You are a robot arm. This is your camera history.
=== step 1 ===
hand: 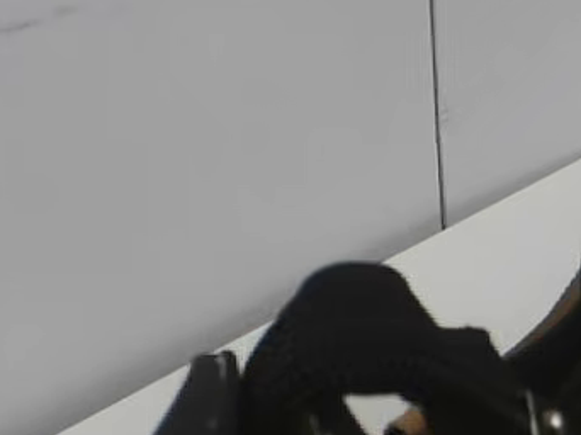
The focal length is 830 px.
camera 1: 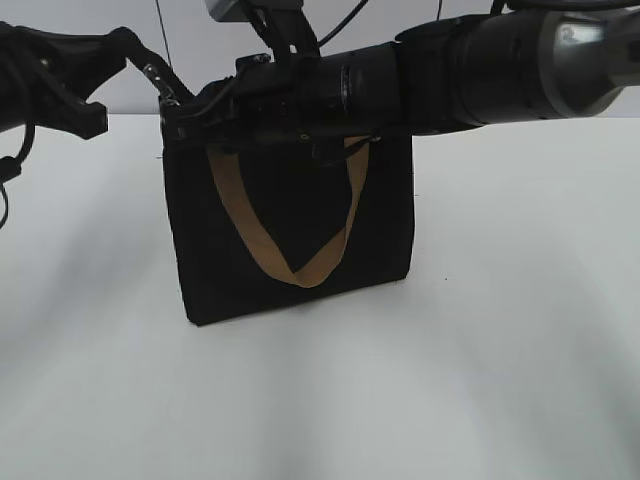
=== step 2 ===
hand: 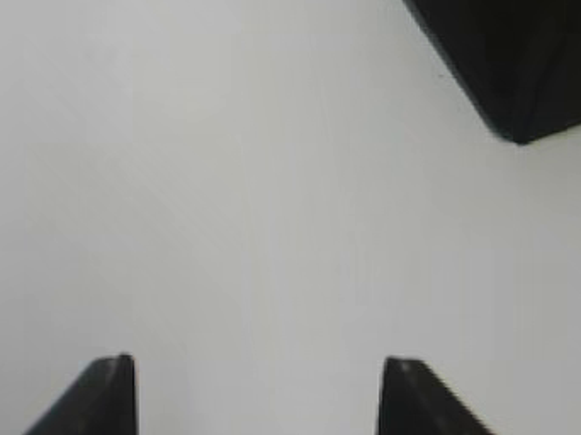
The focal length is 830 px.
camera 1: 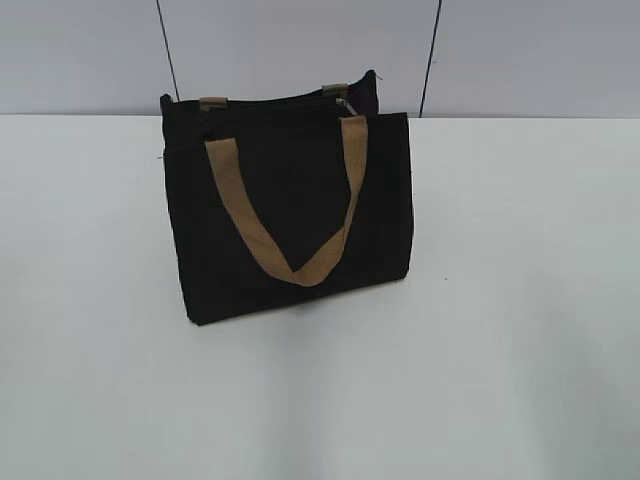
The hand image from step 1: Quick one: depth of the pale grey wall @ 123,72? 522 millimeters.
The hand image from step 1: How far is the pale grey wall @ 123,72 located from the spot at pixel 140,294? 165 millimeters.
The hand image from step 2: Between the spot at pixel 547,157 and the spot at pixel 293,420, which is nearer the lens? The spot at pixel 293,420.
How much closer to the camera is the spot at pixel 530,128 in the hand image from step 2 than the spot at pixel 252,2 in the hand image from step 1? 153 millimeters.
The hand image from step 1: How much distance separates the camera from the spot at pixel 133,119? 539 millimeters.
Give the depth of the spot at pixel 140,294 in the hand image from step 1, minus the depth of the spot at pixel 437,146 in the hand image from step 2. 187 millimeters.
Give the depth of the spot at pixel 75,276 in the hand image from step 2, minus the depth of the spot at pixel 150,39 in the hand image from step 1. -174 millimeters.
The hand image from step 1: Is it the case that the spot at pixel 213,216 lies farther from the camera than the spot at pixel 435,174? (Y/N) N.
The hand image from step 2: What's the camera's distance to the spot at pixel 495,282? 389 millimeters.
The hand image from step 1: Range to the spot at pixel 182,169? 576 millimeters.
